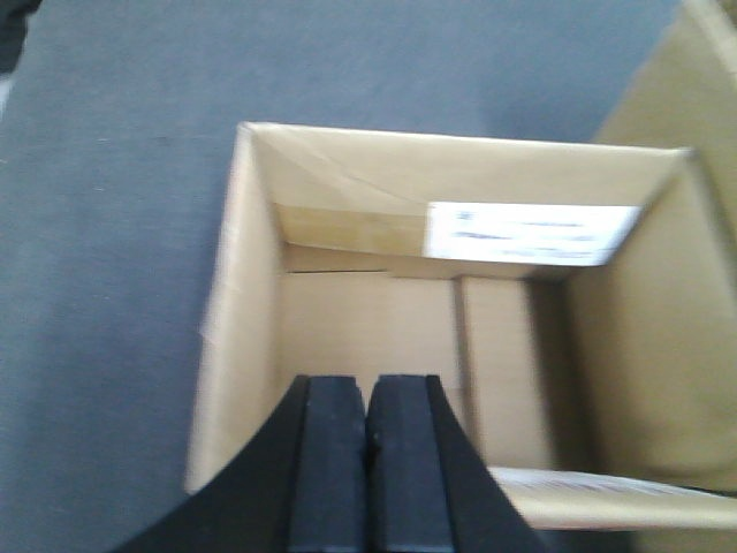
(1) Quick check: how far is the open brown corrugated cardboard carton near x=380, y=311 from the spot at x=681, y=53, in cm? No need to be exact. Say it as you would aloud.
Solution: Twenty-one centimetres.
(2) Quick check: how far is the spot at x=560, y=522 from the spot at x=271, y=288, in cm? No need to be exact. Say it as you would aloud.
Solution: Twenty centimetres.
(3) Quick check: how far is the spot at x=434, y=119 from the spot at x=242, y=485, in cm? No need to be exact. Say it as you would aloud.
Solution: Forty-three centimetres.
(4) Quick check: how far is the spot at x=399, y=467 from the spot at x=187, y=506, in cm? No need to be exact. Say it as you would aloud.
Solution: Three centimetres.
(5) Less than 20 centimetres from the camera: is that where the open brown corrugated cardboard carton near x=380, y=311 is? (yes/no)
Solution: No.
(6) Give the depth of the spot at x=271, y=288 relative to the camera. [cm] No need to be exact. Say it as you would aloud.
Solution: Thirty-three centimetres.
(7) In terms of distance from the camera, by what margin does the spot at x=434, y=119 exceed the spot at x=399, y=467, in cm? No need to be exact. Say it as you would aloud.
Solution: Forty centimetres.
